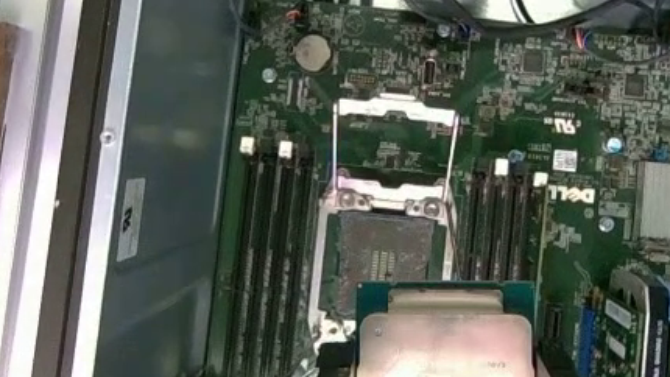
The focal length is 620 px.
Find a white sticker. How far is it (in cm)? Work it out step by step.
Position in the image: (130, 225)
Endpoints: (126, 258), (135, 179)
Apparent span = sqrt((135 - 126)**2 + (258 - 179)**2) = 80 px
True span ~ 3.0 cm
Depth = focal length * true span / apparent span = 620 * 3.0 / 80 = 23.2 cm
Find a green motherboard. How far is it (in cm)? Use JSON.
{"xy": [602, 178], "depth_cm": 34.3}
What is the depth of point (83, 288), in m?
0.19
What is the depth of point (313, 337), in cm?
33.5
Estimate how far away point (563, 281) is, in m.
0.34
